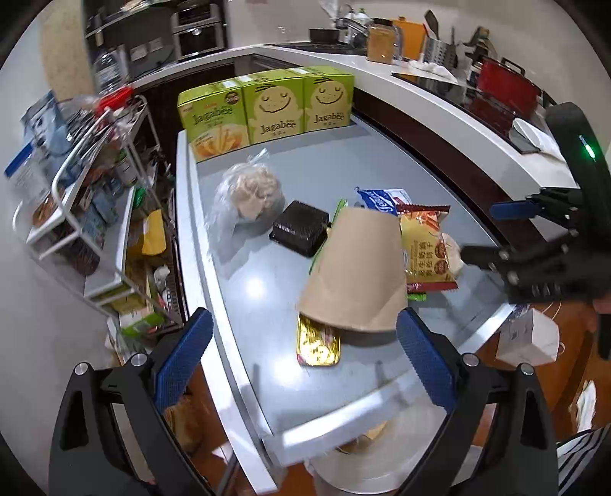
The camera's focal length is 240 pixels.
Check whether the distance from the camera to the spot at 439,323 is below 16 inches. Answer: Yes
Not the pixel distance, the real one: how far is the spot at 284,212 from the spot at 286,130? Reply in plain English. Answer: Around 8.6 inches, point to point.
Say which is nearer to the lens: the spot at 284,212 or the spot at 108,249. Reply in plain English. Answer: The spot at 284,212, it seems.
